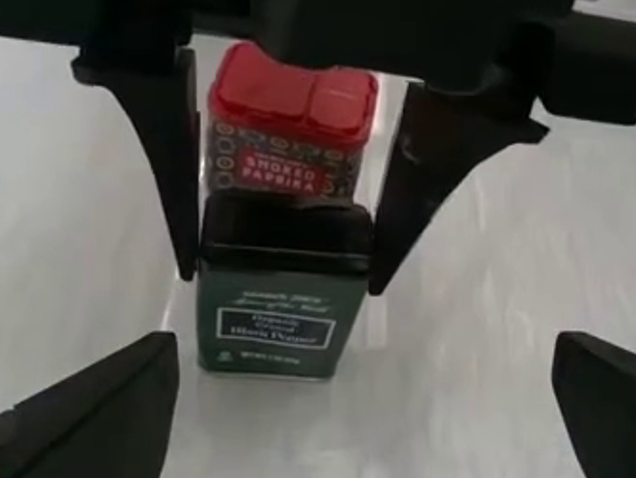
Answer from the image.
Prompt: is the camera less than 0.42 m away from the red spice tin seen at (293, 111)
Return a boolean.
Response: true

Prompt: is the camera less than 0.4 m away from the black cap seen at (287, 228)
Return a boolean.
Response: true

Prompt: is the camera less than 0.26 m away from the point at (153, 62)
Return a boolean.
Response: true

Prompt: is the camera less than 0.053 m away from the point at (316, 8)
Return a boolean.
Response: false

